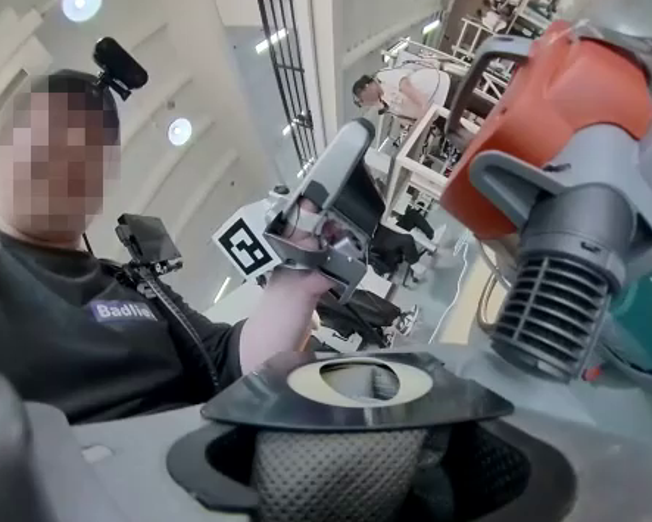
point-to-point distance the surface at (429, 331)–the surface at (326, 140): 4.2 meters.
closer to camera (the surface at (326, 140) vs the surface at (429, 331)): The surface at (429, 331).
depth margin the surface at (205, 287) over the surface at (186, 256): 1.2 meters.
Distance (the surface at (477, 291), the surface at (186, 256)): 7.9 meters.
the surface at (477, 291) depth estimate: 0.9 meters.
distance from camera to the surface at (206, 130): 5.5 meters.
the surface at (196, 285) depth from viewpoint: 7.6 meters.
